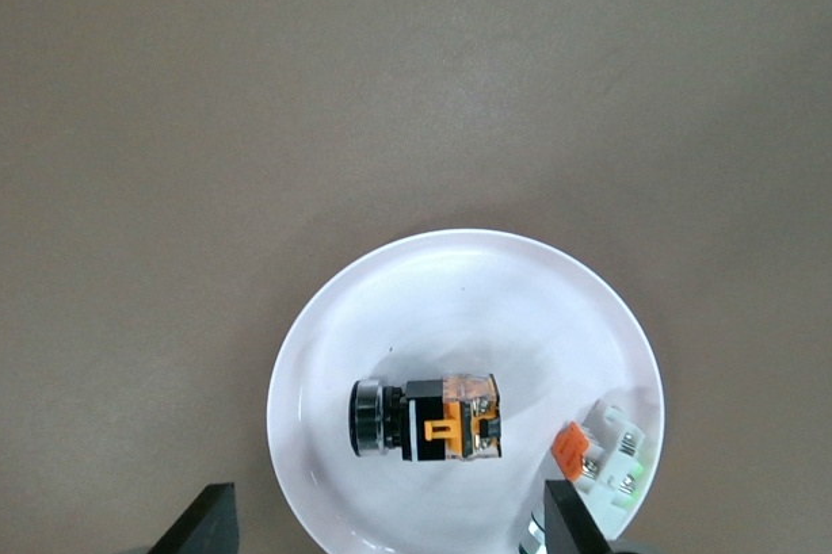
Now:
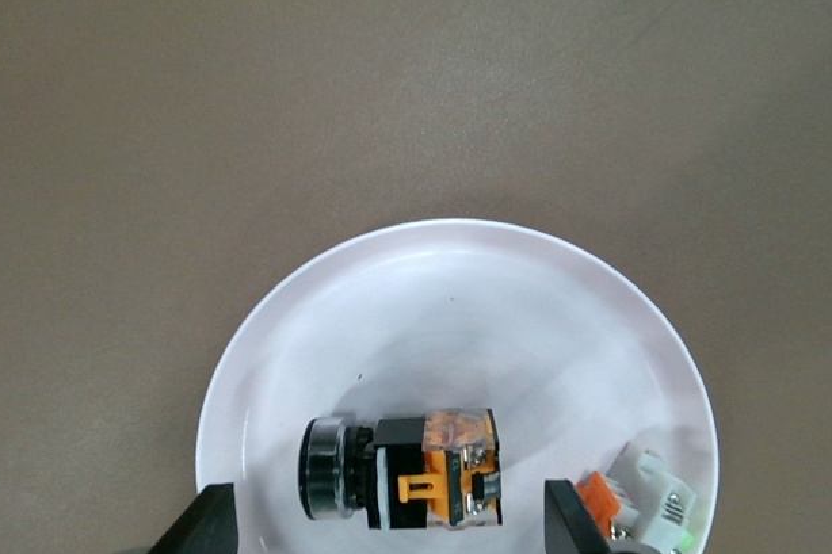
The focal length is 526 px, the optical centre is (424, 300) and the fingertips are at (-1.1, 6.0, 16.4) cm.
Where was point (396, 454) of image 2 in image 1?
[423, 405]
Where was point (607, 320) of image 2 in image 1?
[583, 307]
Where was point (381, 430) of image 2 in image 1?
[409, 389]
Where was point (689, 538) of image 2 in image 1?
[640, 468]
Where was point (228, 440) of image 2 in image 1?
[290, 399]
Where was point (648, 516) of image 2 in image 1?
[609, 451]
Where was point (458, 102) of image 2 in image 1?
[468, 136]
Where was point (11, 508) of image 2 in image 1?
[113, 453]
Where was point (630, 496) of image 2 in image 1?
[598, 438]
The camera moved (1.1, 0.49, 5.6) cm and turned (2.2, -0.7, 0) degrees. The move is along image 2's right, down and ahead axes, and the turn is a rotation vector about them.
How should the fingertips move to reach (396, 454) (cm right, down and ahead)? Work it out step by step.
Match in image 1: (423, 405)
Lens distortion: small
With the camera's turn undone = (423, 405) rotated by (-2.2, 0.7, 0) degrees = (429, 426)
Disparity in x = 429 − 396 = 33 px
Pixels from centre = 429 − 424 = 5 px
Depth = (focal length × move right − pixels from centre × move ahead) ÷ disparity = (526 × 1.1 − 5 × 5.6) ÷ 33 = (578.6 − 28) ÷ 33 = 550.6 ÷ 33 = 16.7 cm
Right of the camera = (x − centre x) × depth ÷ focal length = (396 − 424) × 16.7 ÷ 526 = -0.9 cm
Down from the camera = (y − centre y) × depth ÷ focal length = (454 − 300) × 16.7 ÷ 526 = 4.9 cm
From the fingertips = (right, down, depth) − fingertips = (-0.9, 4.9, 16.7) − (-1.1, 6.0, 16.4) = (0.2, -1.1, 0.3) cm
Between the fingers? yes
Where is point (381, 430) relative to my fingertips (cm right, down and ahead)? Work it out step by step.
Match in image 1: (409, 389)
Lens distortion: small
With the camera's turn undone = (409, 389) rotated by (-2.2, 0.7, 0) degrees = (415, 410)
Disparity in x = 415 − 381 = 34 px
Pixels from centre = 415 − 424 = -9 px
Depth = (focal length × move right − pixels from centre × move ahead) ÷ disparity = (526 × 1.1 − (-9) × 5.6) ÷ 34 = (578.6 − (-50.4)) ÷ 34 = 629 ÷ 34 = 18.5 cm
Right of the camera = (x − centre x) × depth ÷ focal length = (381 − 424) × 18.5 ÷ 526 = -1.5 cm
Down from the camera = (y − centre y) × depth ÷ focal length = (430 − 300) × 18.5 ÷ 526 = 4.6 cm
From the fingertips = (right, down, depth) − fingertips = (-1.5, 4.6, 18.5) − (-1.1, 6.0, 16.4) = (-0.4, -1.4, 2.1) cm
Between the fingers? no
